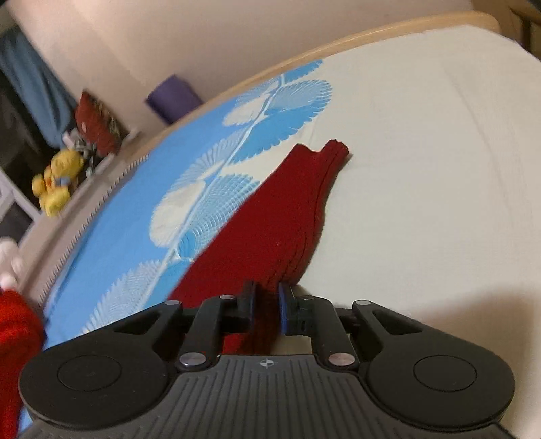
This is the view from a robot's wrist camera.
### Depth ordering question: the surface at x=388, y=214 in front of the surface at x=193, y=103 relative to the camera?
yes

### Between the surface at x=88, y=402 and the surface at x=104, y=170, how much farther out is the latter (centimetres)?
approximately 103.9 cm

### Camera-to-surface at x=225, y=154 range (centimetres)?
approximately 43.3 cm

### Verify: the surface at x=477, y=142 has smaller depth from the camera than the surface at x=236, y=111.
yes

### I want to know how far the surface at x=388, y=214 is from the surface at x=236, y=111. In centimetres, please.
approximately 52.6 cm

